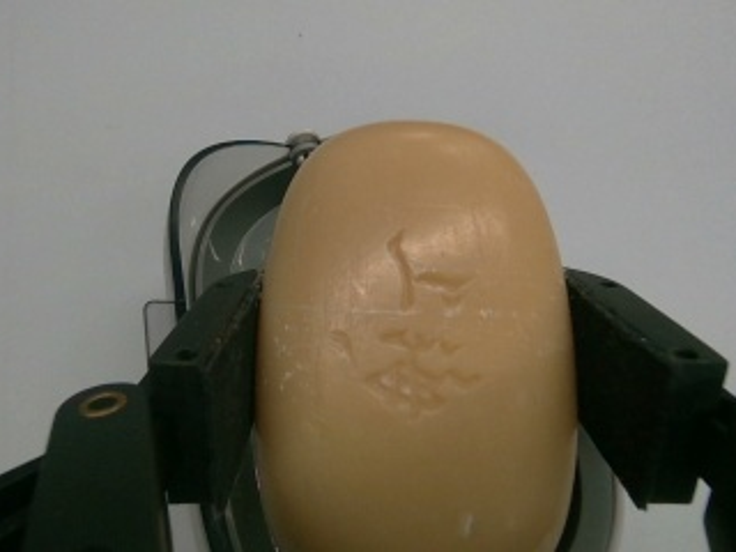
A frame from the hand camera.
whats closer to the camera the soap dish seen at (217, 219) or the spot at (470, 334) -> spot at (470, 334)
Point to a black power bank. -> not in frame
